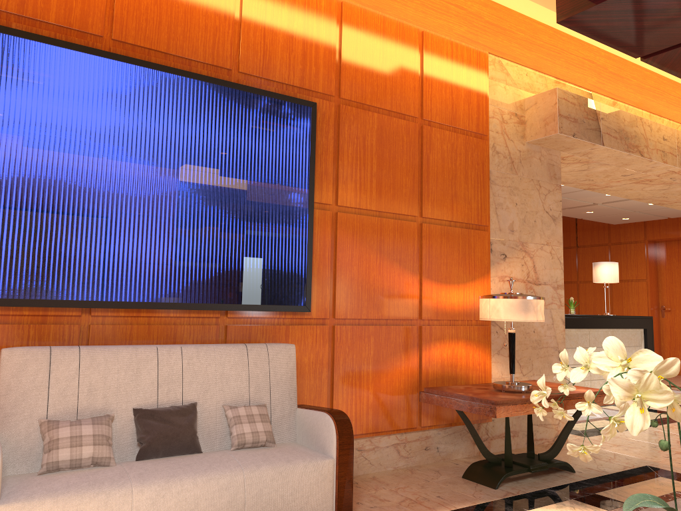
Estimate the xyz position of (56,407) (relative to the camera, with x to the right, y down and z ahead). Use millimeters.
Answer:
(-1362, 841, 2824)

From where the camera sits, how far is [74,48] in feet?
10.7

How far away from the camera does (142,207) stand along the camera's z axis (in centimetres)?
339

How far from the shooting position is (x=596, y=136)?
5.53 meters

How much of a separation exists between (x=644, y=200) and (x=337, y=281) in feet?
19.3

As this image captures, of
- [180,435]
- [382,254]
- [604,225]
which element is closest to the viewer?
[180,435]

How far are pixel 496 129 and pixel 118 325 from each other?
3615 mm

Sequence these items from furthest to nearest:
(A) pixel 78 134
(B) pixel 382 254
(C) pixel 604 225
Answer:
(C) pixel 604 225 > (B) pixel 382 254 > (A) pixel 78 134

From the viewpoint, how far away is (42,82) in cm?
316

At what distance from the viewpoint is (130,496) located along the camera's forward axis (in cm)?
257

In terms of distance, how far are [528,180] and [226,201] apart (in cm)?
306

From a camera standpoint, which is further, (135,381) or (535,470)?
(535,470)

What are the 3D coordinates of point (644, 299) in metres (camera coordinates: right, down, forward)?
(6.19, 1.37, 12.01)

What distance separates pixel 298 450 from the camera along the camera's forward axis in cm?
321

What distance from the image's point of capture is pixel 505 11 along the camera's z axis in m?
5.49

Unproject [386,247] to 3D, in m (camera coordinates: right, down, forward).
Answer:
(0.35, 0.12, 4.42)

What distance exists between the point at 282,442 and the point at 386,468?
3.97 feet

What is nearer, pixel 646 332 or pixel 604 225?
pixel 646 332

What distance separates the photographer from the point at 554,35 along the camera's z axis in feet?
19.3

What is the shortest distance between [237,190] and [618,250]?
1104 centimetres

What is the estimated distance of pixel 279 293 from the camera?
3828mm

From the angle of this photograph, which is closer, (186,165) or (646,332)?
(186,165)

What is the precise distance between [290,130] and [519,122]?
98.9 inches
